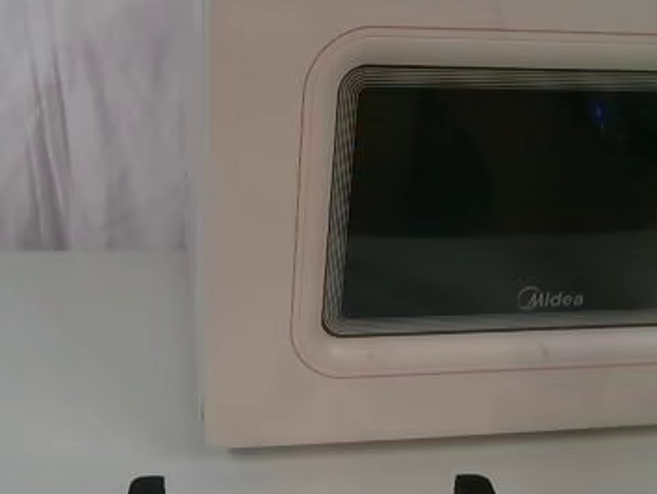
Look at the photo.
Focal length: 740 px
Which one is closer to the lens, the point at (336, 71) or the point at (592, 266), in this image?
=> point at (336, 71)
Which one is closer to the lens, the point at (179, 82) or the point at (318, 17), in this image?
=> point at (318, 17)
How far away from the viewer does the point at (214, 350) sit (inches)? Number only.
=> 13.0
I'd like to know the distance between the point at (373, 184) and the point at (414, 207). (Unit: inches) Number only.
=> 0.9
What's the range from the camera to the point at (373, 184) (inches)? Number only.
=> 12.7
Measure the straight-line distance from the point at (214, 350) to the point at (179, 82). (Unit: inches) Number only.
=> 14.7
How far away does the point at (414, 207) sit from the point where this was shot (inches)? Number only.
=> 13.0
